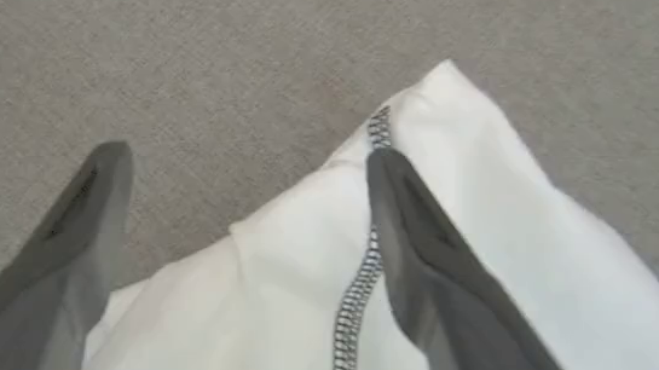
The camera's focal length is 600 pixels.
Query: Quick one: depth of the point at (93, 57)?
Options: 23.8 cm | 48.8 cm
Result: 23.8 cm
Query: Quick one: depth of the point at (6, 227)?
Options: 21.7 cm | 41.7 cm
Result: 21.7 cm
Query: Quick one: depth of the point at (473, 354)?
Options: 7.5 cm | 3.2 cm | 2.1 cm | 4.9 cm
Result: 7.5 cm
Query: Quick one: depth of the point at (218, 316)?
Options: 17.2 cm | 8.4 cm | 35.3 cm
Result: 17.2 cm
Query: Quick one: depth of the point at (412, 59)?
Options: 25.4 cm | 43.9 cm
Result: 25.4 cm
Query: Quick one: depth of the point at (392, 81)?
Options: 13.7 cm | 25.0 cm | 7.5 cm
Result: 25.0 cm
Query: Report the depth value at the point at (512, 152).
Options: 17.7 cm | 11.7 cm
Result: 17.7 cm
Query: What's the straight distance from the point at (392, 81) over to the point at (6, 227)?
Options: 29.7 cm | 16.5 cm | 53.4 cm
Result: 16.5 cm
